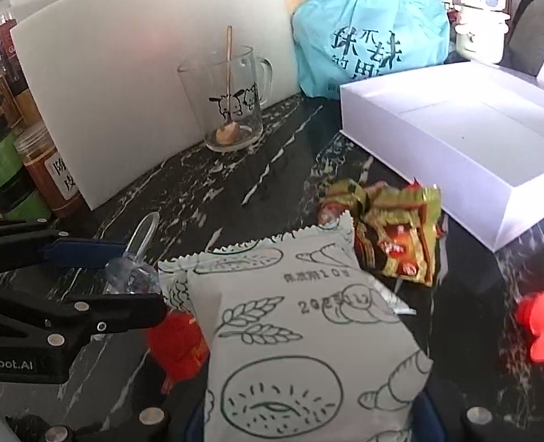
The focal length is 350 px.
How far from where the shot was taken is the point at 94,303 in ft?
0.458

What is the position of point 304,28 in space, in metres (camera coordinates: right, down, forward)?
(0.034, -0.247, 0.389)

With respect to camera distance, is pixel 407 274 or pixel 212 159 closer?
pixel 407 274

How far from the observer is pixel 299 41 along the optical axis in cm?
41.2

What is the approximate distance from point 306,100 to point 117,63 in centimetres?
26.7

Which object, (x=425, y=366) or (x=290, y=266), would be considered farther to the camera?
(x=290, y=266)

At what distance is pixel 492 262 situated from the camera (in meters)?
0.215

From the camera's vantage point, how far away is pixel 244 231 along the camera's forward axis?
29.2 centimetres

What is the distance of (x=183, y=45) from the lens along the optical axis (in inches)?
14.38

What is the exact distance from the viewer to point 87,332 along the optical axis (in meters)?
0.126

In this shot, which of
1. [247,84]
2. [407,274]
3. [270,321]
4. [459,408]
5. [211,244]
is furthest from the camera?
[247,84]

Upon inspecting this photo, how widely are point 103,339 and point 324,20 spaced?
41.0 cm

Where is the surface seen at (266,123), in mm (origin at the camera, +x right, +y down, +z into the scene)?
(-10, -129, 443)

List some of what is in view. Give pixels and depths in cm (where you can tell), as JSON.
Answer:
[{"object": "white box", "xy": [479, 144], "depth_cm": 32.1}, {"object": "white printed snack bag", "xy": [306, 368], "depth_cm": 8.7}, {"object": "blue bag", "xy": [367, 38], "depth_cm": 34.8}, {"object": "glass mug", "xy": [228, 105]}]

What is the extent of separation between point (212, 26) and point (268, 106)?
0.152m

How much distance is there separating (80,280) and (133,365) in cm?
12.7

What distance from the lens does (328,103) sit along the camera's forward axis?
1.502 feet

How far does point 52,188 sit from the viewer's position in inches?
14.22
